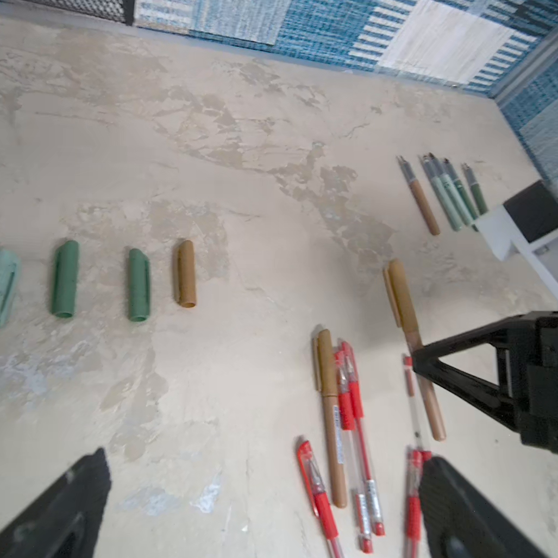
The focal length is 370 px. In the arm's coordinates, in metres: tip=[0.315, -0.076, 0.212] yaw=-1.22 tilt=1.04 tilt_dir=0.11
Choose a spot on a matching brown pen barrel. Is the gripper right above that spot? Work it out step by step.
Matching brown pen barrel: pixel (325, 344)
Going straight down, the gripper lands at: (154, 493)
Error right in the image ≈ 0.139 m
Error up in the image ≈ 0.112 m
Image right, in the arm's axes = (cos(yaw), sin(yaw)) = (cos(-1.22), sin(-1.22)) = (0.344, -0.939)
Image up, in the arm's axes = (-sin(yaw), cos(yaw)) = (0.939, 0.344)
Move = error right · image right + error up · image up = 0.139 · (0.344, -0.939) + 0.112 · (0.939, 0.344) = (0.153, -0.092) m
New position = tip + move = (0.315, -0.076) + (0.153, -0.092) = (0.468, -0.168) m
Length of the move = √(0.153² + (-0.092)²) = 0.179 m
Lined up (within 0.02 m)? 0.179 ≥ 0.02, so no
